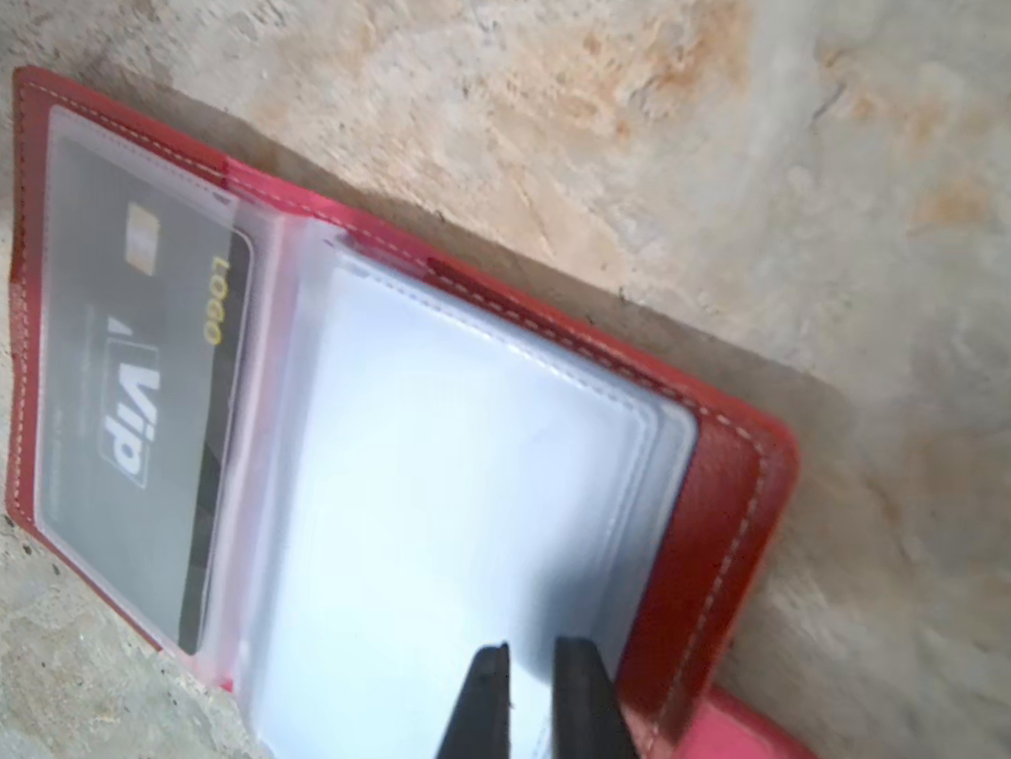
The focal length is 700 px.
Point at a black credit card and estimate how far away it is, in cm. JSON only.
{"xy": [145, 241], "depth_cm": 13.9}
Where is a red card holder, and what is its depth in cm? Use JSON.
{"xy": [744, 458], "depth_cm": 9.3}
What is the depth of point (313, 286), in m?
0.12
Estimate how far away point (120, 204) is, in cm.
14.0
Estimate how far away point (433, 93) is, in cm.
10.8
